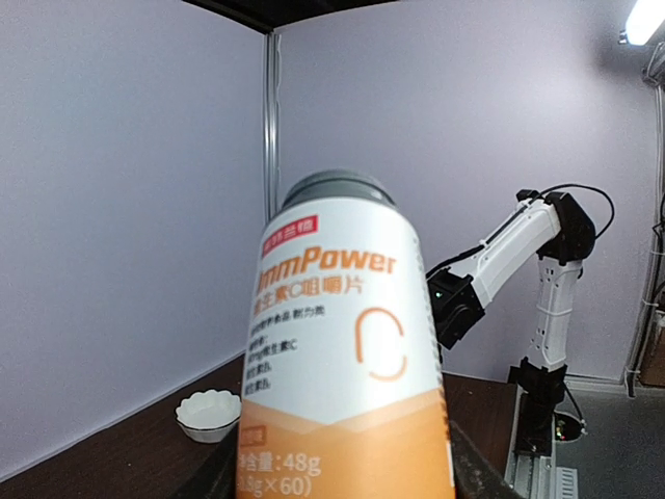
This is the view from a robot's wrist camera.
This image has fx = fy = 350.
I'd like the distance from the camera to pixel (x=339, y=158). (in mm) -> 912
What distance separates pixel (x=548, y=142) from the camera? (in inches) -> 25.6
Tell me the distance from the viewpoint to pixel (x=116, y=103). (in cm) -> 57.0
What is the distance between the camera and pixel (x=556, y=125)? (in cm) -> 63.0
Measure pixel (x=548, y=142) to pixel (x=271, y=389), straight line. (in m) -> 0.800
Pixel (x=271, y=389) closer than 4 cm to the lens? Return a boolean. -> False
